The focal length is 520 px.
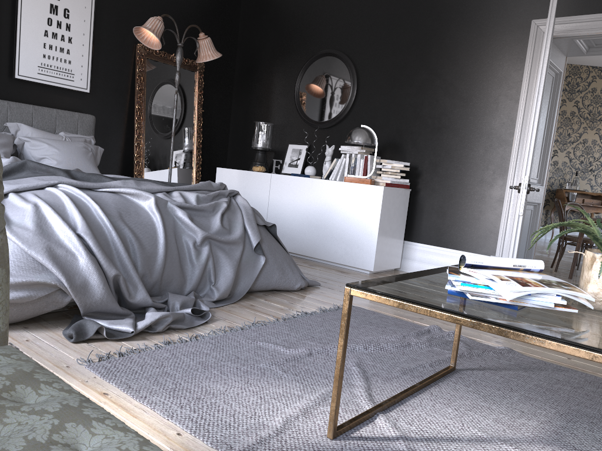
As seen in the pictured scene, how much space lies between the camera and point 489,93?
5.02 metres

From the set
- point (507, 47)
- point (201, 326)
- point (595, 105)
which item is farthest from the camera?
point (595, 105)

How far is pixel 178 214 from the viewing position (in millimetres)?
3424

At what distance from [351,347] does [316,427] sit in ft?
3.00

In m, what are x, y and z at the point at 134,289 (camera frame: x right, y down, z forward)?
(-0.93, 0.30, 2.92)

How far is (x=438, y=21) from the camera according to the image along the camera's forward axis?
5.33 m

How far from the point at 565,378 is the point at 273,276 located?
203 centimetres

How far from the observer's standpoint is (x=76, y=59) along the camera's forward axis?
5417 millimetres

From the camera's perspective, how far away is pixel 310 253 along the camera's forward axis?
5.60m

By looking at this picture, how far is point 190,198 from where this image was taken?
3.72m

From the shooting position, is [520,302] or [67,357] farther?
[67,357]

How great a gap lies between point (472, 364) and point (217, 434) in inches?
61.8

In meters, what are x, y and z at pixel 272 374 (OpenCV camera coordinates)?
(-0.13, 0.63, 2.35)

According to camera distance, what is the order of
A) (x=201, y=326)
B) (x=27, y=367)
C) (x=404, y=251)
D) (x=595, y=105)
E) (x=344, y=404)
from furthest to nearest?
(x=595, y=105) → (x=404, y=251) → (x=201, y=326) → (x=344, y=404) → (x=27, y=367)

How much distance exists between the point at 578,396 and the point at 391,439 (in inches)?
46.7

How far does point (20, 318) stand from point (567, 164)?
1170 cm

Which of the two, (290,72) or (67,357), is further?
(290,72)

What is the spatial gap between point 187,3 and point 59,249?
4.73 m

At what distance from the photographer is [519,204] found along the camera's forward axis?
3878 mm

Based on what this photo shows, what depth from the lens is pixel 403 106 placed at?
5.59 m

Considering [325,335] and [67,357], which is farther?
[325,335]

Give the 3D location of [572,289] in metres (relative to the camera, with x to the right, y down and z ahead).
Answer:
(0.85, 0.17, 1.63)

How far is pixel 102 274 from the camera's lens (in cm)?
276
